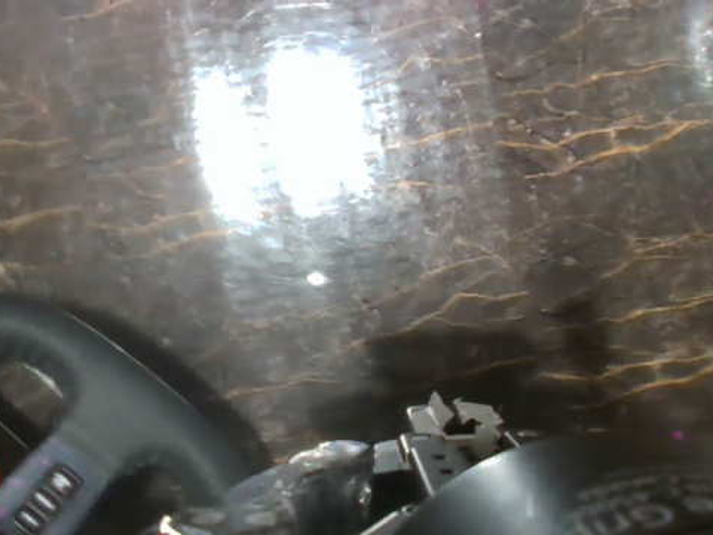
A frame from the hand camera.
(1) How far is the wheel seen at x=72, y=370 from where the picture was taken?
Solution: approx. 32 cm
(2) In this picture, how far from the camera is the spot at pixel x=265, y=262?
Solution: approx. 42 cm
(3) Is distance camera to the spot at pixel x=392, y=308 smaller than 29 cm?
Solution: nope
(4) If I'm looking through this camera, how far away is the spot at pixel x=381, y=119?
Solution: approx. 41 cm
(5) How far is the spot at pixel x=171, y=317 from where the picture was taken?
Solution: approx. 42 cm
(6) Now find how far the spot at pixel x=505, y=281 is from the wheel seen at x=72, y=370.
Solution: approx. 25 cm
